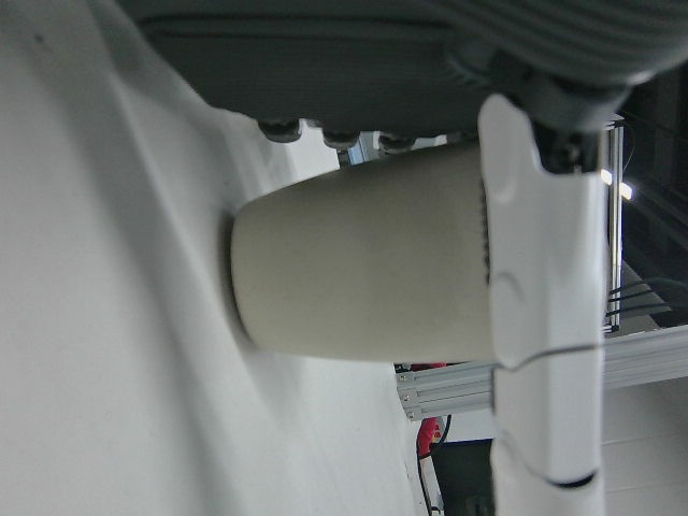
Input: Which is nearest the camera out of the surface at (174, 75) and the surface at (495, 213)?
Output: the surface at (495, 213)
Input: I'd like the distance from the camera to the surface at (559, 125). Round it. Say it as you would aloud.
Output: three inches
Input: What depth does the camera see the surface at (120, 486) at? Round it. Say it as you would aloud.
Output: four inches
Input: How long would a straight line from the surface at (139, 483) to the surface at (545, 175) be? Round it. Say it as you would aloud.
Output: four inches
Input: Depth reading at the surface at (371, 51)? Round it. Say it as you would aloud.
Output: three inches
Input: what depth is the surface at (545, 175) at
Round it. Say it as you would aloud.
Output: three inches
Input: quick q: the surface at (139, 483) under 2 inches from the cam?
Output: no
